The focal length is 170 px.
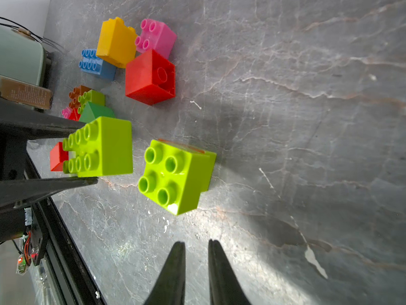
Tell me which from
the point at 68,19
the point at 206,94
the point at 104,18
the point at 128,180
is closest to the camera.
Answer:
the point at 206,94

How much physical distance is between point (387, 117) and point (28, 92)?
0.520 meters

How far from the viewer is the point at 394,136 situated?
0.090 metres

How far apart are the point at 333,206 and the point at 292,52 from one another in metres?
0.095

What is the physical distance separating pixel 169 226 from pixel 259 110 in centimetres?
12.5

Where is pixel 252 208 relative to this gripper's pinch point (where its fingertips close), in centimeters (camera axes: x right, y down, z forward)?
(3.9, -1.3, 2.9)

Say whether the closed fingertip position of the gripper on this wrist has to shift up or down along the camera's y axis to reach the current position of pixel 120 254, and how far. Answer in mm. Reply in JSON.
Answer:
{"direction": "down", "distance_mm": 63}

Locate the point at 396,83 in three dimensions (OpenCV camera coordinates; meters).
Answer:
(0.099, -0.033, 0.091)

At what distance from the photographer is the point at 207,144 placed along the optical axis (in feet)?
0.485

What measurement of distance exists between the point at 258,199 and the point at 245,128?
0.160 ft

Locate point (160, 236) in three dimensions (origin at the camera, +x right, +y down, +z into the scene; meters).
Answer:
(-0.043, 0.078, 0.168)

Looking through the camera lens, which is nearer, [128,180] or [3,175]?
[3,175]

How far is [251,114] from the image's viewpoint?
129 mm

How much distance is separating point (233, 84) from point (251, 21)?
1.83 inches

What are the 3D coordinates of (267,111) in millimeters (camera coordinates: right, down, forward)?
(46, -27, 123)

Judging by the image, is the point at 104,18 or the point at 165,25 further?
the point at 104,18

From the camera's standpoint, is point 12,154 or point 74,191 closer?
point 12,154

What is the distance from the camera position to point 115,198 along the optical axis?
21.2 centimetres

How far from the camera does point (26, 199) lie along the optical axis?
13.1cm

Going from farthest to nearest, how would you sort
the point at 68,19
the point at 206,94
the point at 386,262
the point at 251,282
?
the point at 68,19, the point at 206,94, the point at 251,282, the point at 386,262

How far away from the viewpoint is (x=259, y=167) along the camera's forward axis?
0.406 feet

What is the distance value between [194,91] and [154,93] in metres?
0.039

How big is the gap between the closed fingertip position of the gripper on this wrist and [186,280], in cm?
7.6

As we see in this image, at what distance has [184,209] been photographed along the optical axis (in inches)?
3.58

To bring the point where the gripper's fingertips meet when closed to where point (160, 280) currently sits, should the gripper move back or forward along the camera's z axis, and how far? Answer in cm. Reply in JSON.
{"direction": "back", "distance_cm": 3.0}

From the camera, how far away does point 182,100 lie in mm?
166

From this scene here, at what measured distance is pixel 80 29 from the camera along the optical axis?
31.2 centimetres
